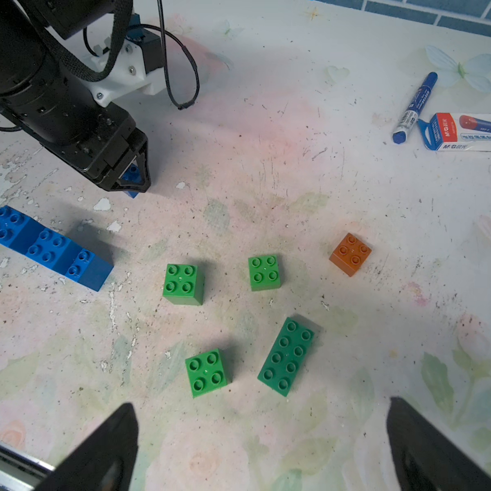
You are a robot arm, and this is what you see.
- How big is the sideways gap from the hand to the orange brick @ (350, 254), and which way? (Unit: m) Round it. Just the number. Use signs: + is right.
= 0.10
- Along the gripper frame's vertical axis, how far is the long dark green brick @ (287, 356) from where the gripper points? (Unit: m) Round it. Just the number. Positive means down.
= 0.11
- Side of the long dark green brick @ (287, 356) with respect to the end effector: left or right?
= right
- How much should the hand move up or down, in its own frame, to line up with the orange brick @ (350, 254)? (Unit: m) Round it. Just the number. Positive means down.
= 0.05
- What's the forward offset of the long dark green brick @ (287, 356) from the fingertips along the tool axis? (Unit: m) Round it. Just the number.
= 0.13
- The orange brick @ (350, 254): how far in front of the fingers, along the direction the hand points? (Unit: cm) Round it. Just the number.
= 21
